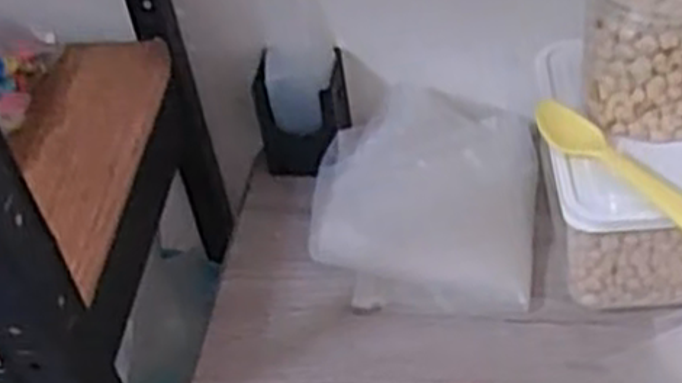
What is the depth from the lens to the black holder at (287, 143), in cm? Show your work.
Opposite edges: (268, 50), (268, 171)
True size across the view: about 9.1 cm
Apparent size = 171 - 50 = 121 px
Focal length: about 1020 px
Distance from the camera = focal length * true size / apparent size = 1020 * 9.1 / 121 = 76.7 cm
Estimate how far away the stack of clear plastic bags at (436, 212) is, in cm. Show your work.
Opposite edges: (312, 194), (537, 194)
True size across the view: about 15.9 cm
Apparent size = 537 - 312 = 225 px
Distance from the camera = focal length * true size / apparent size = 1020 * 15.9 / 225 = 72.1 cm
